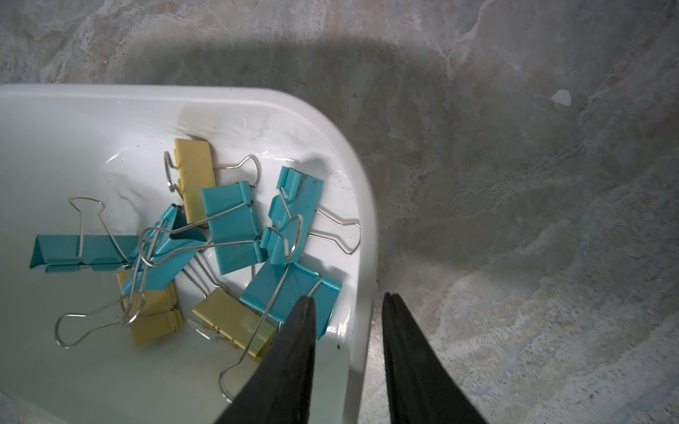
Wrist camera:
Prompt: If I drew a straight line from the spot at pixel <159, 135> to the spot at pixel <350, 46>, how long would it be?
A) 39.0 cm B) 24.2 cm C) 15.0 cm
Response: C

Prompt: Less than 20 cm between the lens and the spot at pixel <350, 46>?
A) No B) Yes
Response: B

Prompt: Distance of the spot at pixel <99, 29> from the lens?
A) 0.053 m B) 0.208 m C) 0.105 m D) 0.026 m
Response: B

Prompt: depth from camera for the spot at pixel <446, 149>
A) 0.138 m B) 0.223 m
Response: A

